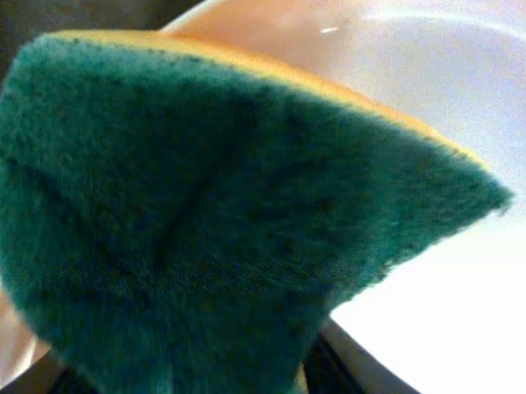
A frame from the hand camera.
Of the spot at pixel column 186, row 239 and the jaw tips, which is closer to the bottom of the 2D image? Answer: The jaw tips.
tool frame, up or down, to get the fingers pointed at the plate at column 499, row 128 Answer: Up.
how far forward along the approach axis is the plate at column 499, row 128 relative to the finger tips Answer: ~2.4 cm.
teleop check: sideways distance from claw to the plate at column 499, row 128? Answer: Right by 7.7 cm.
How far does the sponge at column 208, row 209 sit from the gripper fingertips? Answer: ~3.6 cm.
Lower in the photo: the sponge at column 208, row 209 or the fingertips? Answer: The fingertips.
